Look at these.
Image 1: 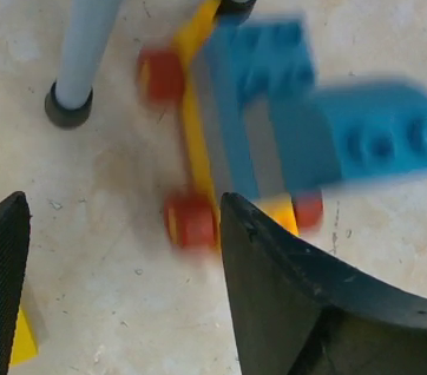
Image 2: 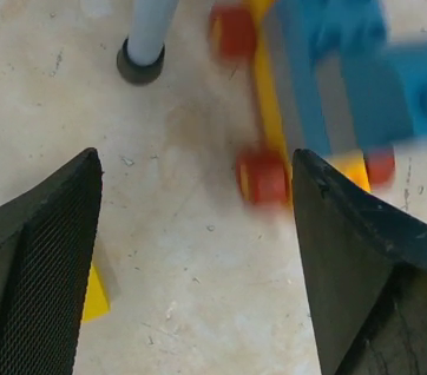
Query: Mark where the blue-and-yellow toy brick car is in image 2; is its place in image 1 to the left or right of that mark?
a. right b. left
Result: b. left
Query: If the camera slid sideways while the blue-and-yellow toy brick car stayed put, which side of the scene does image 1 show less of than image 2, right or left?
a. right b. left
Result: b. left
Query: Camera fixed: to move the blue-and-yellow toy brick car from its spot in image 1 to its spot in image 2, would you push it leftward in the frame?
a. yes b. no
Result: b. no
